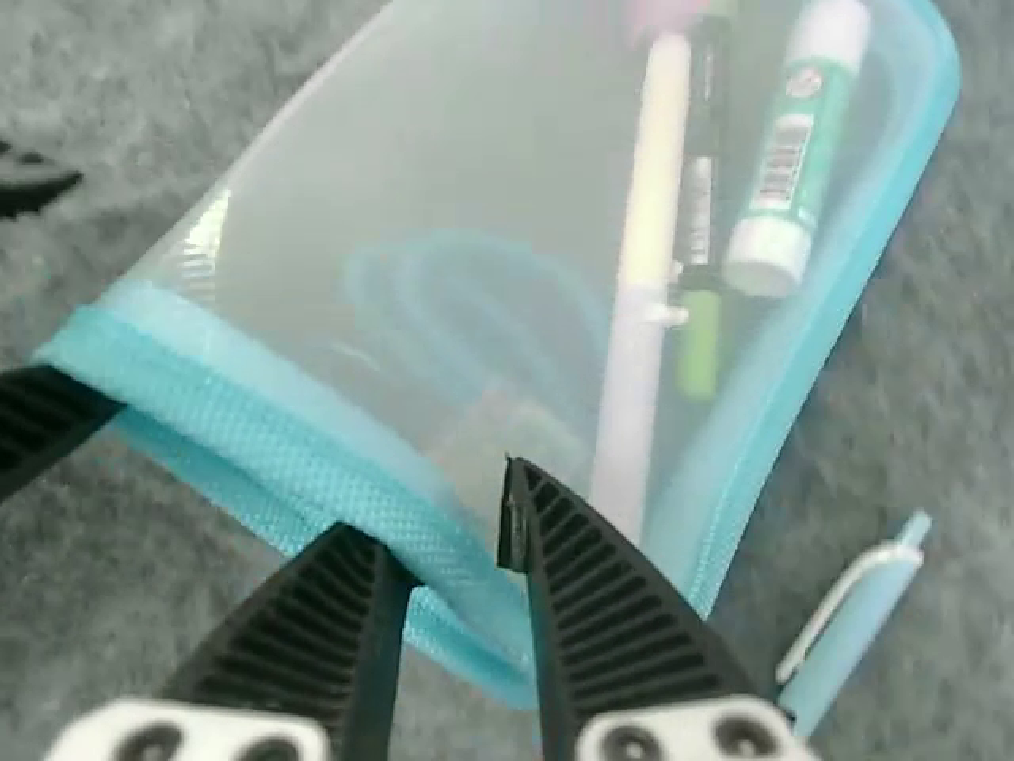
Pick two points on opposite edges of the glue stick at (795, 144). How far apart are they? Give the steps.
Real size ≈ 2.1 cm
Opposite edges: (765, 136), (834, 156)
Size in the image = sqrt((834 - 765)^2 + (156 - 136)^2) = 72 px
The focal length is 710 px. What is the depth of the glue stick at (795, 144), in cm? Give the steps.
Depth = focal length * real size / size in the image = 710 * 2.1 / 72 = 20.7 cm
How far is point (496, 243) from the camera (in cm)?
17.8
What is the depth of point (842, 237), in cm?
20.4
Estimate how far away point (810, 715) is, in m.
0.185
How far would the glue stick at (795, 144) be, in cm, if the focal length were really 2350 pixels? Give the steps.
Depth = focal length * real size / size in the image = 2350 * 2.1 / 72 = 68.5 cm
